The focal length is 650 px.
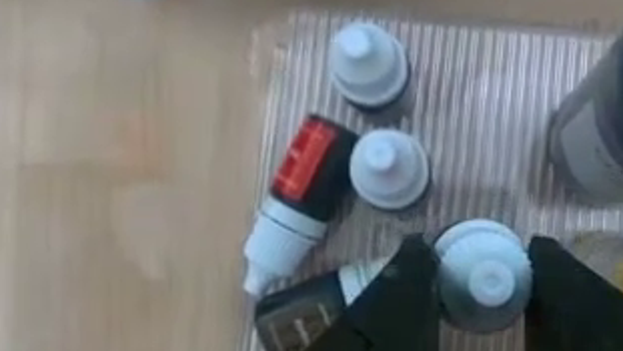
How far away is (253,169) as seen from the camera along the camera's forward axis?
0.625ft

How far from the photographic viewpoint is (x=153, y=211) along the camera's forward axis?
0.196 meters

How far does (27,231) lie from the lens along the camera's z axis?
0.669 feet

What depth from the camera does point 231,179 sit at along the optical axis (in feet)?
0.629

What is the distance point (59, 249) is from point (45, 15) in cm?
7.1

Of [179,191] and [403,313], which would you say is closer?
[403,313]

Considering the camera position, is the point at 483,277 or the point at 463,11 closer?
the point at 483,277

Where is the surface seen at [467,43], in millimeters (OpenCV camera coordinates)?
(45, -37, 180)

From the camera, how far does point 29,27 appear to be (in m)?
0.211

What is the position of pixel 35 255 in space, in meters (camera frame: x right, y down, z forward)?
(-0.079, 0.023, 0.203)

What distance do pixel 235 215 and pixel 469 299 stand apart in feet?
0.348

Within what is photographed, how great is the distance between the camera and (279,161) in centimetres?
18.8

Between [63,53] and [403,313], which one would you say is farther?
[63,53]

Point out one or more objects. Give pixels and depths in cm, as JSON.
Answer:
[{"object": "red label", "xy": [291, 189], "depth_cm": 16.5}]

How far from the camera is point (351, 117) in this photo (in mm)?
184

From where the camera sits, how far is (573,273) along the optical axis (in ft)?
0.286

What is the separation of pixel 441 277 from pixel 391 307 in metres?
0.020
